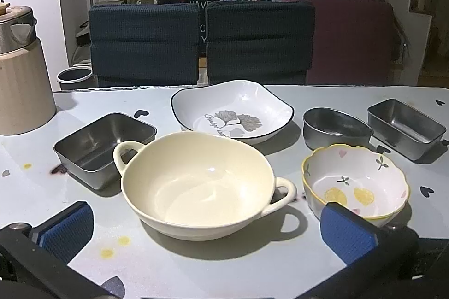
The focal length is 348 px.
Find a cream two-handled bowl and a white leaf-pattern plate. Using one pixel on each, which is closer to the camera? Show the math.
Cream two-handled bowl: pixel (199, 184), depth ≈ 43.9 cm
White leaf-pattern plate: pixel (231, 111), depth ≈ 60.0 cm
Comparison: 43.9 < 60.0
Closer to the camera: cream two-handled bowl
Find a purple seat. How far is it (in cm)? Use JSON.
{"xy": [351, 42], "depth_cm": 185.2}
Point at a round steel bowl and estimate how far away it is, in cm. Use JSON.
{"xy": [335, 121], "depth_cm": 53.6}
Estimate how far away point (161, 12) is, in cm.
100.2
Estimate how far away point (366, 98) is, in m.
0.699
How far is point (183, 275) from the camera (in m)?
0.329
